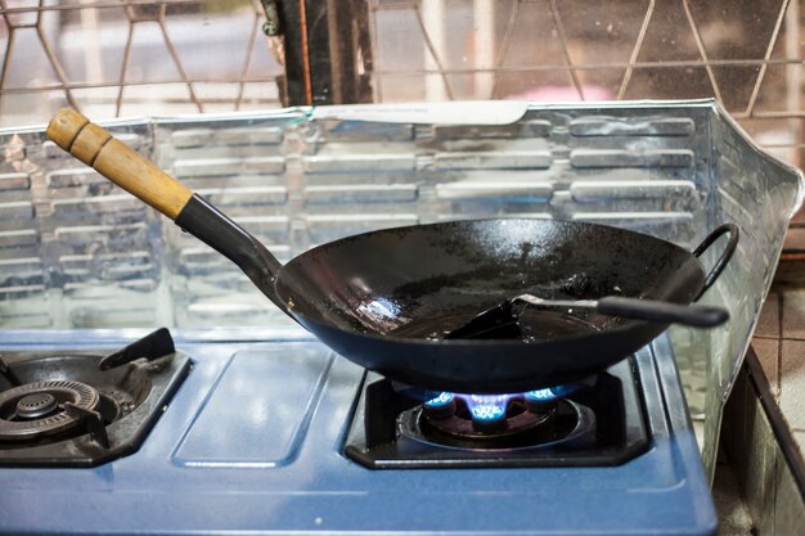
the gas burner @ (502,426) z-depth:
1.11 m
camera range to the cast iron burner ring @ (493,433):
1.10 m
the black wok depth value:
1.26 m
